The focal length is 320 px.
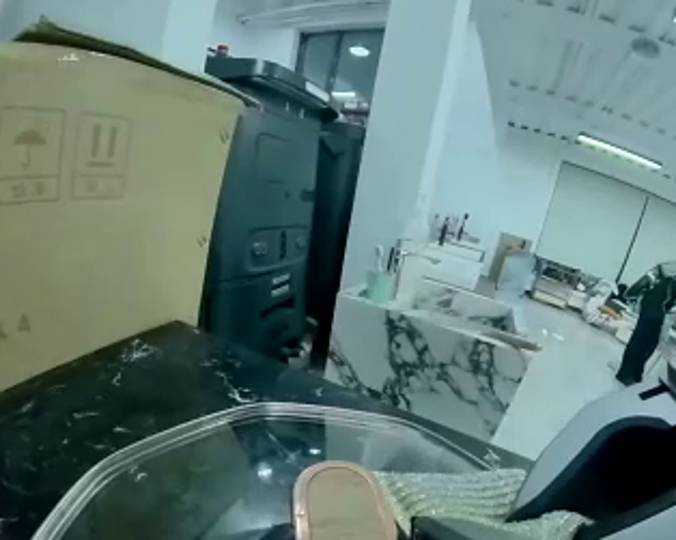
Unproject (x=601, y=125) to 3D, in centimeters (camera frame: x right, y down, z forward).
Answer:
(342.0, -216.0, 372.6)

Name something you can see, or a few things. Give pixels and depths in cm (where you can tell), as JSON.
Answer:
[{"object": "lid", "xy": [158, 474], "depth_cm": 16.1}, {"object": "cloth", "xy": [479, 498]}]

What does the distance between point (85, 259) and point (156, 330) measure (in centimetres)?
12.5

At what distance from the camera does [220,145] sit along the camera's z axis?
14.58 inches

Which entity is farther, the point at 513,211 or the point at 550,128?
the point at 513,211

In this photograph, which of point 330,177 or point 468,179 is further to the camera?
point 468,179

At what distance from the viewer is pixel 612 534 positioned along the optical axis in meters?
0.074

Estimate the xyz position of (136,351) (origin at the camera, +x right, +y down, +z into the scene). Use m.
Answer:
(-0.212, 0.075, 0.303)

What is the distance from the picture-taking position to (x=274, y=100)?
0.901 meters

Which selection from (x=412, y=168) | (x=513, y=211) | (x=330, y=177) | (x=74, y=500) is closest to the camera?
(x=74, y=500)

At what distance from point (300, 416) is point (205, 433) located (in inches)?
2.94

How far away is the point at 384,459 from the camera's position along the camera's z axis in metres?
0.204

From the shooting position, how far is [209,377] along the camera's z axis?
278 mm

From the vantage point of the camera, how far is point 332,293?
1.452 m

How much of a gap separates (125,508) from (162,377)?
0.145 meters

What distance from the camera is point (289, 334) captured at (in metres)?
1.180

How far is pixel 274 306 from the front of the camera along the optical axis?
1.080 metres

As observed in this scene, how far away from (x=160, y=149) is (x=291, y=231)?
80.5 centimetres
